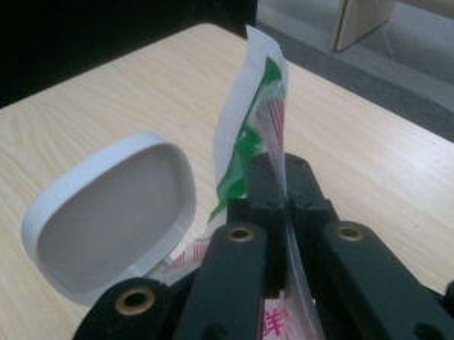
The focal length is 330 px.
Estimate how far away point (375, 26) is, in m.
1.84
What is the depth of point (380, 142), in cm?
38.8
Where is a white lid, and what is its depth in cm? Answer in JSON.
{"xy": [107, 221], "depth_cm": 14.1}
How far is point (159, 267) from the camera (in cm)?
17.8
